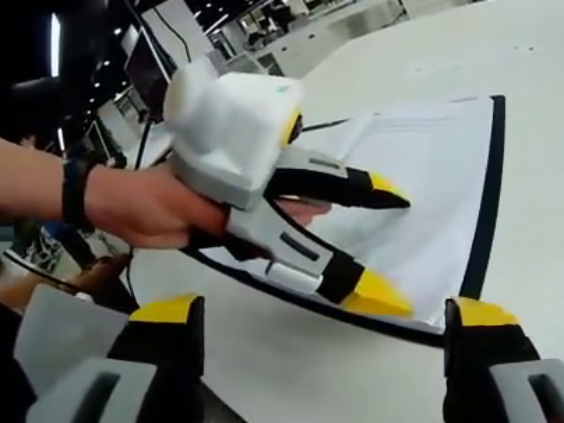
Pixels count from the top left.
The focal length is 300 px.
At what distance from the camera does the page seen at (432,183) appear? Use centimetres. The camera is 25.0 cm from the page seen at (432,183).
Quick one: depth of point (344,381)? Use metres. 0.181 m.
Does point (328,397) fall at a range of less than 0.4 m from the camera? Yes.
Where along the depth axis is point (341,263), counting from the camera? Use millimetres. Maybe 179 mm.
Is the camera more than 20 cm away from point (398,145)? Yes.
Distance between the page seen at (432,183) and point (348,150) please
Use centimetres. Somewhere around 15.9 cm.
